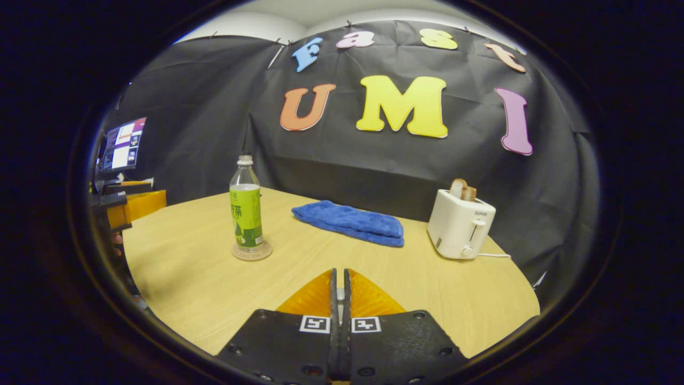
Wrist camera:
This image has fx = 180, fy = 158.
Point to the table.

(299,278)

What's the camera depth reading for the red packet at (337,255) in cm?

no red packet in view

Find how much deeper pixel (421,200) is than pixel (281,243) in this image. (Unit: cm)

20.1

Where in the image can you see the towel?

(350,222)

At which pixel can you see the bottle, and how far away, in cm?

(246,208), 28.2 cm

